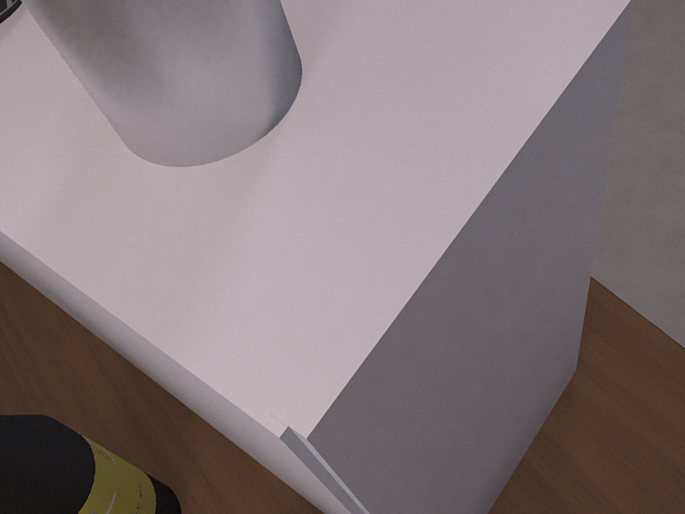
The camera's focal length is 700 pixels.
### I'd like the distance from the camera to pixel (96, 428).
Around 52.3 cm.

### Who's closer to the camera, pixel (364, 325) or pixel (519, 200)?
Pixel (364, 325), it seems.

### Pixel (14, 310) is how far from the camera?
I'd say 59.9 cm.

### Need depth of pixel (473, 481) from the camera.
The depth is 35.3 cm.

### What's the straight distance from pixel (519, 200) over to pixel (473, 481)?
Straight line: 19.0 cm.

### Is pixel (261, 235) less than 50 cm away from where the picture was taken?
yes

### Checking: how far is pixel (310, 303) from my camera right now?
It's about 18.5 cm away.

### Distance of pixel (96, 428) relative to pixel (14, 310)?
Best guess: 14.8 cm.

